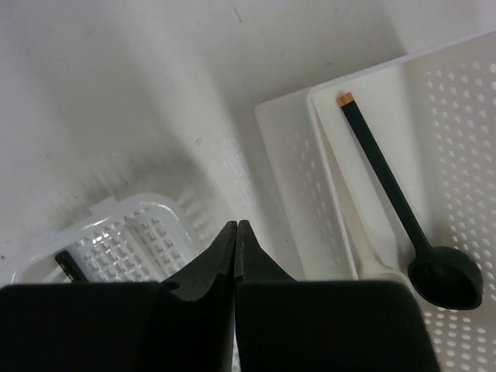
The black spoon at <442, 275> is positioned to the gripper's right.
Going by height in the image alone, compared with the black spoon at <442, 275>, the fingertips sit higher.
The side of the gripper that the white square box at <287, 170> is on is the right.
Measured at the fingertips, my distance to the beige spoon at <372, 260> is 13.7 cm.
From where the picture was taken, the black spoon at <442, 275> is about 21.0 cm away.
